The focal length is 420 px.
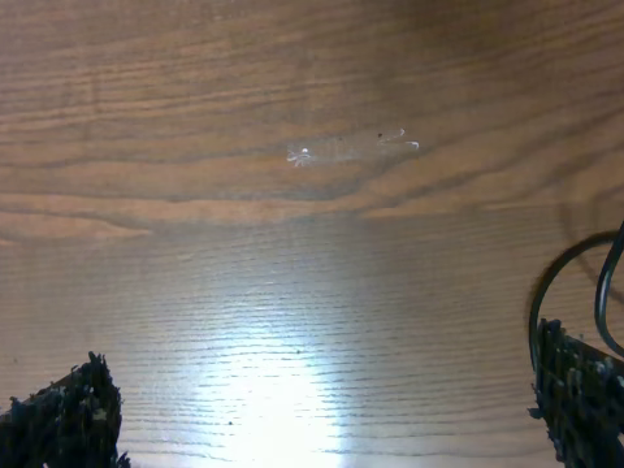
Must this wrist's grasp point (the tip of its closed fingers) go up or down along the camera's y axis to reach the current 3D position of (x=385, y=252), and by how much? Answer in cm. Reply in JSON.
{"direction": "up", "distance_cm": 2.2}

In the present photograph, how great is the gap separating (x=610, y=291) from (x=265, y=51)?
26.5 centimetres

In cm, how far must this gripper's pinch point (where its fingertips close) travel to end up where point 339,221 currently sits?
18.5

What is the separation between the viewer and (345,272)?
278mm

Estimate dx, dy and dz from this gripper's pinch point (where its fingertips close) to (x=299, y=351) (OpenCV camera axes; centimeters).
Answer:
(-0.8, 4.6, 19.2)

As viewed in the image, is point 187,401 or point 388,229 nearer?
point 388,229

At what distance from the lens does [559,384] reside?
0.085m

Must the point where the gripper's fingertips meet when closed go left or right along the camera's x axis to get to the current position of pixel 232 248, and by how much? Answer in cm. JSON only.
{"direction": "left", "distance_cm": 5.3}

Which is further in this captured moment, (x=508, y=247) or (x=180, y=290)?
(x=180, y=290)

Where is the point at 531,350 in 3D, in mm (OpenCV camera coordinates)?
(142, 75, 272)

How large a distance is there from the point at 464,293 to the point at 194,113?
21.1 cm

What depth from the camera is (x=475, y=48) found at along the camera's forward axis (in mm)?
254

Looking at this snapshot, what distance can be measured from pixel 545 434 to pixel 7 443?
0.310m

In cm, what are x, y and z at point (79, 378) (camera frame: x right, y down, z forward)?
(-4.6, 2.9, 8.3)

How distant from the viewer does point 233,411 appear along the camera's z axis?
29.7 cm

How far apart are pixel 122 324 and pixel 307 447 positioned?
15.6cm

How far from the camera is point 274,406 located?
0.293 meters

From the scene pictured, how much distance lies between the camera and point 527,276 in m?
0.266

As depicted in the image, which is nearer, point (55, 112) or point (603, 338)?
point (603, 338)

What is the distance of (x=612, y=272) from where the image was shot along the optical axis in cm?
26.2

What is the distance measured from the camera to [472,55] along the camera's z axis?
25.5cm

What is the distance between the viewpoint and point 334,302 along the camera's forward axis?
28.1cm

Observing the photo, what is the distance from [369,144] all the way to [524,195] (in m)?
0.101

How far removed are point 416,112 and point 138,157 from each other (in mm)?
184

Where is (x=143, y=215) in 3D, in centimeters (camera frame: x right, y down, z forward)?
(-11.4, -1.3, 28.6)
